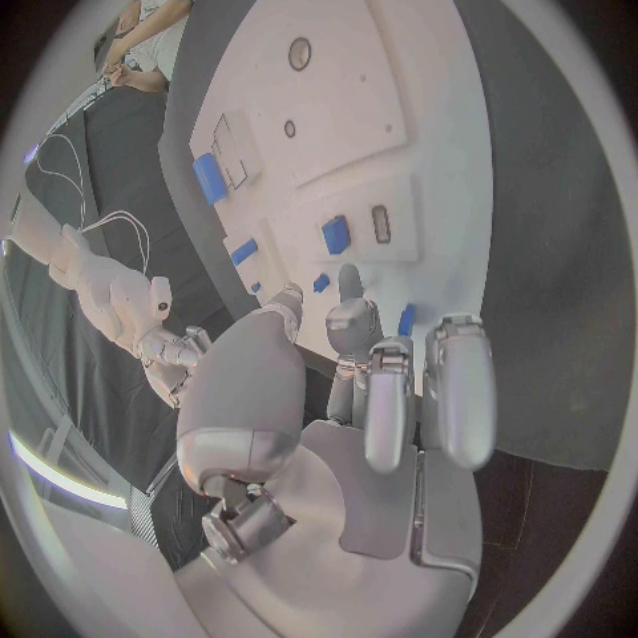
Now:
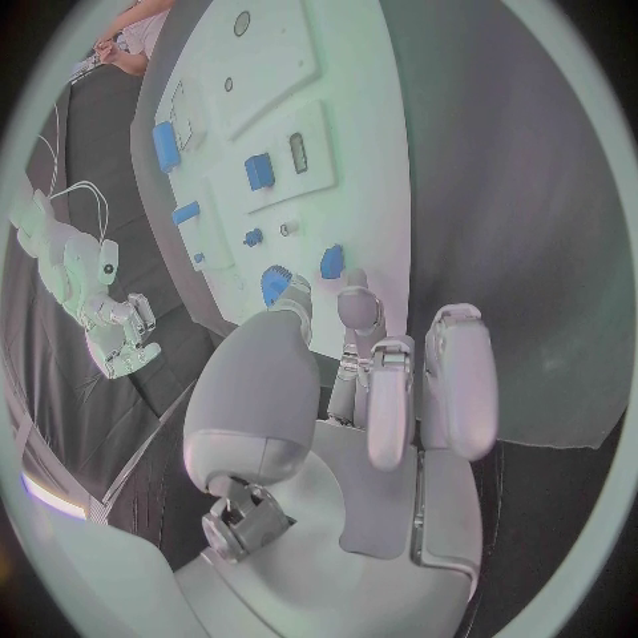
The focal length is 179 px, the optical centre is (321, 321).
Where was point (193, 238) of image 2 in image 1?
[250, 272]
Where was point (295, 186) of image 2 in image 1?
[375, 253]
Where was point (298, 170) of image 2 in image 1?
[379, 240]
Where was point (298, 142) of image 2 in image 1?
[381, 215]
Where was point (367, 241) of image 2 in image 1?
[441, 309]
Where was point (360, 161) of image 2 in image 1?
[445, 244]
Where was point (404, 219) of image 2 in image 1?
[477, 299]
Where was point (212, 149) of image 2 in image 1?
[270, 193]
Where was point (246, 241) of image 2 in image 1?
[317, 290]
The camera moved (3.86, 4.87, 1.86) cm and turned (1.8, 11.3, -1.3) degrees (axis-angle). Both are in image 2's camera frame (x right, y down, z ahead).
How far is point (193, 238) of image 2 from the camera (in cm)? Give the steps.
Match in image 1: (250, 272)
Lens distortion: too large to triangulate
Depth by eye ~ 25.3 cm
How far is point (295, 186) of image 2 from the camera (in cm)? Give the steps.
Match in image 1: (375, 253)
Lens distortion: too large to triangulate
Depth by eye ~ 12.9 cm
